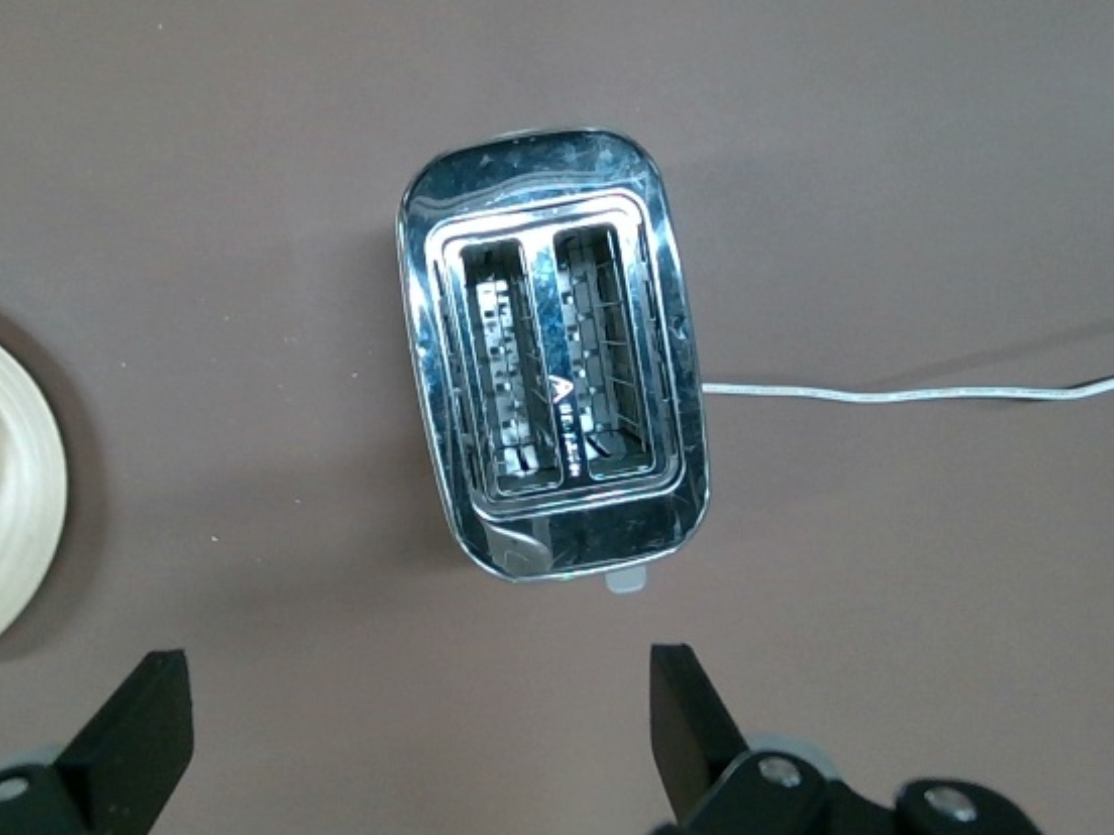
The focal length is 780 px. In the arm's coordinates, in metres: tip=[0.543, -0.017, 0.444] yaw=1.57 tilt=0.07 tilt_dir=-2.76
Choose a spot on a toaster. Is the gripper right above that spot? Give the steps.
Toaster: at (553, 384)
Going straight down, the gripper lands at: (462, 460)
Error right in the image ~ 0.050 m
Error up in the image ~ 0.042 m
Image right, in the arm's axes = (cos(yaw), sin(yaw)) = (cos(1.57), sin(1.57)) = (0.001, 1.000)
Image up, in the arm's axes = (-sin(yaw), cos(yaw)) = (-1.000, 0.001)
Move = error right * image right + error up * image up = 0.050 * (0.001, 1.000) + 0.042 * (-1.000, 0.001) = (-0.042, 0.050) m
Goal = tip + move = (0.543, -0.017) + (-0.042, 0.050) = (0.501, 0.033) m
Distance to move = sqrt((-0.042)**2 + 0.050**2) = 0.065 m
Lined up (within 0.02 m)? 0.065 >= 0.02, so no
